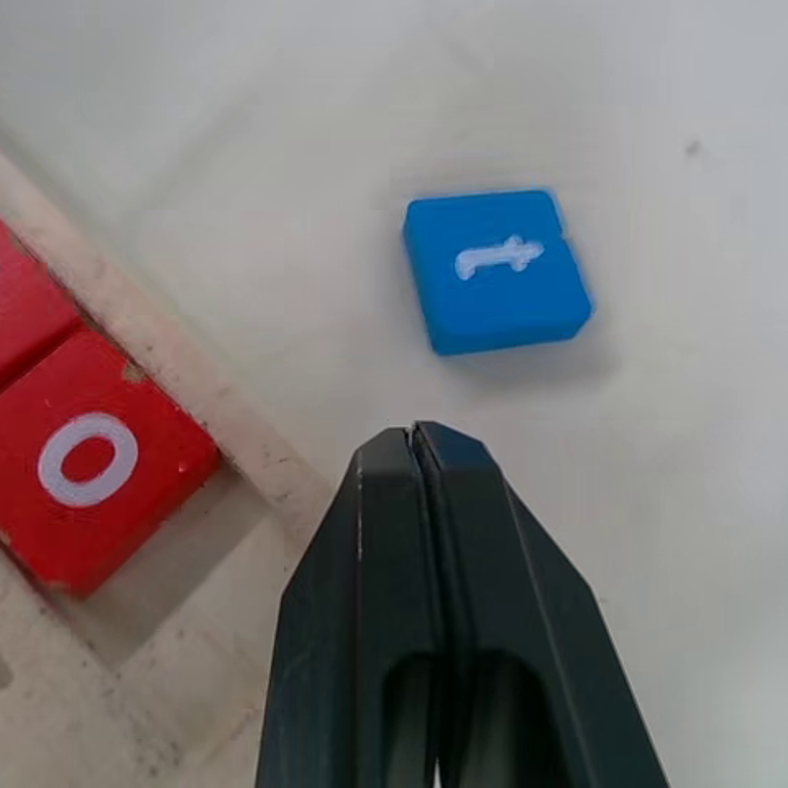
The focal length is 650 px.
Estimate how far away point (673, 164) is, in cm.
17.0
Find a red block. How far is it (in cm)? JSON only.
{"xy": [77, 460], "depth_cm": 10.6}
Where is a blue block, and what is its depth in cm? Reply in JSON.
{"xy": [493, 261], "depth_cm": 13.5}
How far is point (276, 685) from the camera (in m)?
0.062
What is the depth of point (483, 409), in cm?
13.8
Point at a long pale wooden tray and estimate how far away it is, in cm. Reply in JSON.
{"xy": [132, 685], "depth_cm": 10.0}
